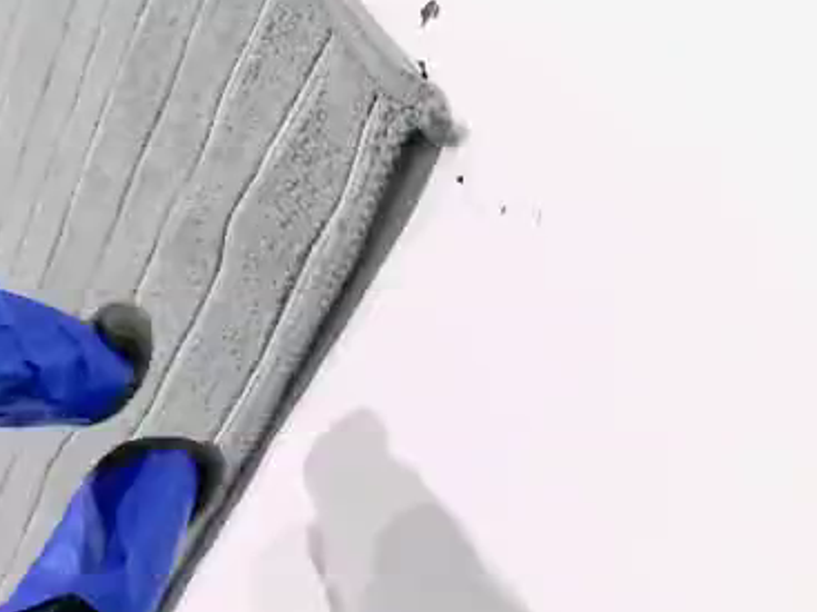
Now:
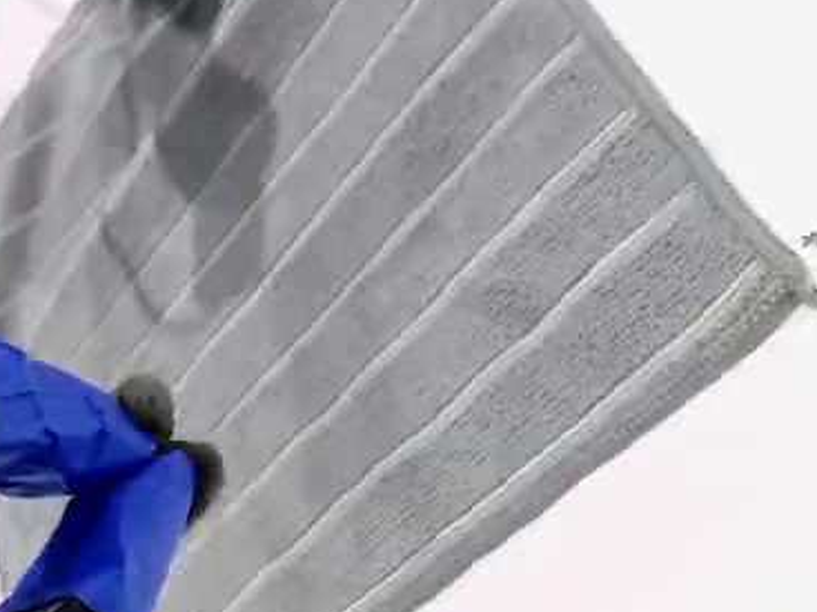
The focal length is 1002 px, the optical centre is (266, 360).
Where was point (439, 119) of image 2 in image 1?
[145, 55]
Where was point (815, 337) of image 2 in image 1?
[468, 167]
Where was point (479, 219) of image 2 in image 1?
[175, 148]
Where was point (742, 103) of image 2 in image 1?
out of view
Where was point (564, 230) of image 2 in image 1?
[237, 129]
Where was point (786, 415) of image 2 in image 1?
[445, 273]
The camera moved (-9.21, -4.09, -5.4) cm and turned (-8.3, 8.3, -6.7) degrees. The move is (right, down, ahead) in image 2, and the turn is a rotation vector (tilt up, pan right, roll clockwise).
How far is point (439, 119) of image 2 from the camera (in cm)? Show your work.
Same point in image 1: (145, 55)
Lens distortion: small
Without the rotation = (145, 55) rotated by (8.3, -8.3, 6.7) degrees = (31, -145)
Parallax in x = 31 - 439 = -408 px
Pixels from centre = 31 - 266 = -235 px
Depth = (focal length * move right - pixels from centre * move ahead) / parallax = (1002 * (-9.21) - (-235) * (-5.4)) / (-408) = (-9228.42 - 1269) / (-408) = -10497.42 / (-408) = 25.7 cm
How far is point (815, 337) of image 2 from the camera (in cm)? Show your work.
Same point in image 1: (468, 167)
Lens distortion: small
Without the rotation = (468, 167) rotated by (8.3, -8.3, 6.7) degrees = (355, 34)
Parallax in x = 355 - 815 = -460 px
Pixels from centre = 355 - 266 = 89 px
Depth = (focal length * move right - pixels from centre * move ahead) / parallax = (1002 * (-9.21) - 89 * (-5.4)) / (-460) = (-9228.42 - (-480.6)) / (-460) = -8747.82 / (-460) = 19.0 cm
